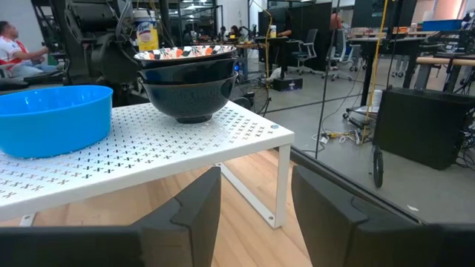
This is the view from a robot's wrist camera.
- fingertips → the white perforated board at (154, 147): 16.1 centimetres
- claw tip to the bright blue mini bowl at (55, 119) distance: 19.7 centimetres
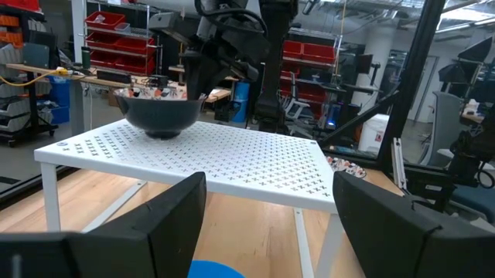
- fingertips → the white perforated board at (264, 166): 18.3 centimetres
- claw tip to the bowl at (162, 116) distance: 22.5 centimetres
